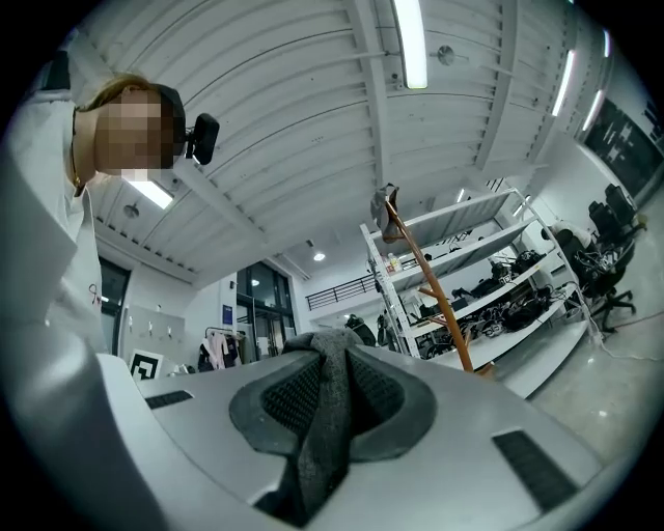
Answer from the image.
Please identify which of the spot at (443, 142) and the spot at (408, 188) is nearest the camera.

The spot at (443, 142)

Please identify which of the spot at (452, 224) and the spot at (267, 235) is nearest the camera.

The spot at (452, 224)

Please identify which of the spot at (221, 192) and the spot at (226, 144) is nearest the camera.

The spot at (226, 144)

